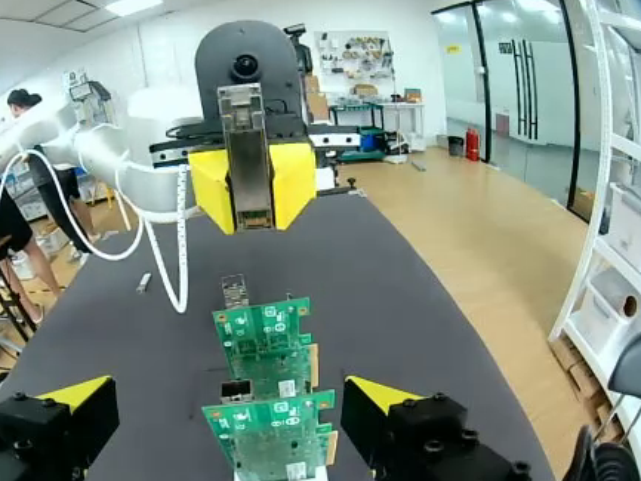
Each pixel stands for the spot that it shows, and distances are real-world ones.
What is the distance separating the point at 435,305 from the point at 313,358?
242 mm

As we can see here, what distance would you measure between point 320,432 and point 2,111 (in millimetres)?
5618

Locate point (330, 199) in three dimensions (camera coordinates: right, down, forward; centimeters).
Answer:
(2.7, -10.1, 76.3)

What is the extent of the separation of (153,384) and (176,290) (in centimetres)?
19.4

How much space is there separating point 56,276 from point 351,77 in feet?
13.278

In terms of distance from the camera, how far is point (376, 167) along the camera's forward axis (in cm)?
356.9

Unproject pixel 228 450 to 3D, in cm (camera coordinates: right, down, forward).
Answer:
(-4.7, 12.3, 14.7)

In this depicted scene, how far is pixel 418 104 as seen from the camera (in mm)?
3982

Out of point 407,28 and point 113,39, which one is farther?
point 407,28

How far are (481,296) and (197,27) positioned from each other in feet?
13.033

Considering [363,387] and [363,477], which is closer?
[363,387]

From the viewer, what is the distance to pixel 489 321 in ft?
4.439

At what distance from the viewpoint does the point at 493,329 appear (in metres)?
1.309

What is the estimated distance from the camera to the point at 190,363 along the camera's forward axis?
0.328m

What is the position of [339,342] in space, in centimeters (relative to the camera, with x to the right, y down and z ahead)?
(2.6, 11.9, 35.7)

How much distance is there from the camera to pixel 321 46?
3.470 m

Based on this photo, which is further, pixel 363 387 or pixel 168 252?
pixel 168 252

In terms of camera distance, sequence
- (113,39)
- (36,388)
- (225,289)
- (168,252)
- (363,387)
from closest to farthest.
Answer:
(363,387) → (225,289) → (36,388) → (168,252) → (113,39)

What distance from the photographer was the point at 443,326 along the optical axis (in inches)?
14.55

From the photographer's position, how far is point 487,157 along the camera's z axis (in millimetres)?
3793

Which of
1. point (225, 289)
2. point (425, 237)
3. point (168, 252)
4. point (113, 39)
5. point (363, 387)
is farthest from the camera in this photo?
point (113, 39)

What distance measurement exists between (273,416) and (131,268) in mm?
529

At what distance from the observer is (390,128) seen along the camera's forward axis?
13.432 ft
